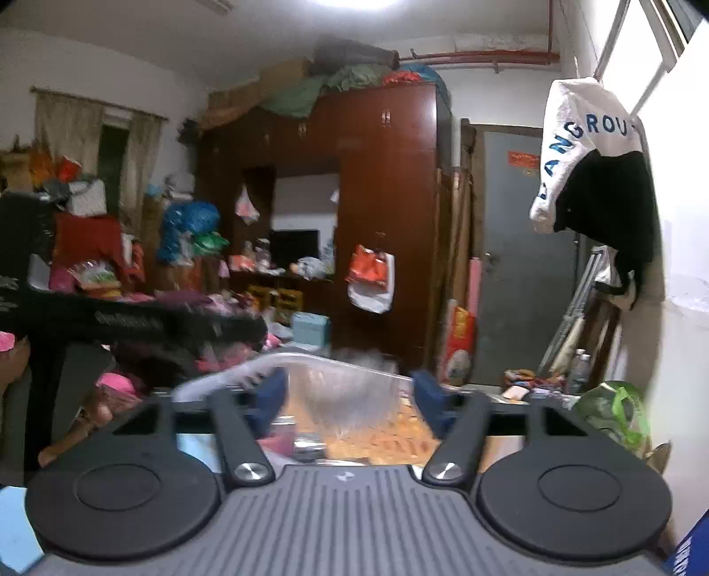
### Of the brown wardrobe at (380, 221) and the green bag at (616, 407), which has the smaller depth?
The green bag.

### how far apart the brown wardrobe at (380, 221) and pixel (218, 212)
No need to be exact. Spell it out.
One hundred seventy-one centimetres.

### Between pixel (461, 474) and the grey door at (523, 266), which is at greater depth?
The grey door at (523, 266).

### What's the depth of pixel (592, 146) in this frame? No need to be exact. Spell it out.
Seventy-eight centimetres.

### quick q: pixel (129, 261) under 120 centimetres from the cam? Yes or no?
No.

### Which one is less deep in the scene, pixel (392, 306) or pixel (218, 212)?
Pixel (392, 306).

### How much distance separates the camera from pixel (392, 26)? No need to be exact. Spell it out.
Two hundred twenty-nine centimetres.

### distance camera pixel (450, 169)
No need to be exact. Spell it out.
Two hundred forty-six centimetres.

